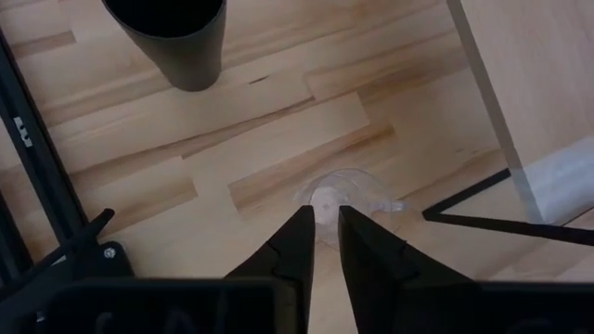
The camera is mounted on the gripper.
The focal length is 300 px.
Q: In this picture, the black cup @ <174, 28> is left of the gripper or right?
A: Going by the photo, left.
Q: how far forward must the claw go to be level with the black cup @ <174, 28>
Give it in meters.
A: About 0.19m.
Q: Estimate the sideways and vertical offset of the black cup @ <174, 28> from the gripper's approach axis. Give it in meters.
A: Move 0.12m left and 0.08m up.
